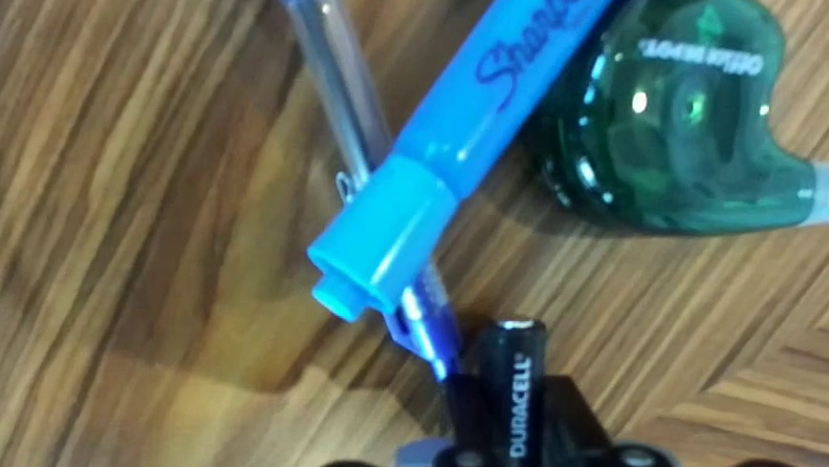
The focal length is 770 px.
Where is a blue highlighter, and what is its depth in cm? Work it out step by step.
Pixel: (466, 131)
Edge pixels: (426, 95), (502, 151)
Size in pixels = sqrt((502 - 426)**2 + (151 - 95)**2) = 94 px
True size ~ 1.7 cm
Depth = focal length * true size / size in pixels = 770 * 1.7 / 94 = 13.9 cm
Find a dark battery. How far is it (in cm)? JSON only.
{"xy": [513, 388], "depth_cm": 15.9}
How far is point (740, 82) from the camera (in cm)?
15.2
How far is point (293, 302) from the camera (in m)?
0.17
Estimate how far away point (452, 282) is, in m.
0.17
